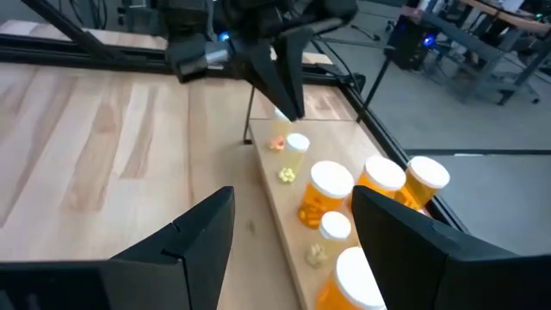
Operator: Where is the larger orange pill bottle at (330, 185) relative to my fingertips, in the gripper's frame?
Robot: 0.041m right, 0.066m down, 0.145m forward
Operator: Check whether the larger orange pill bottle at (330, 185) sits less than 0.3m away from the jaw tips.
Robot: Yes
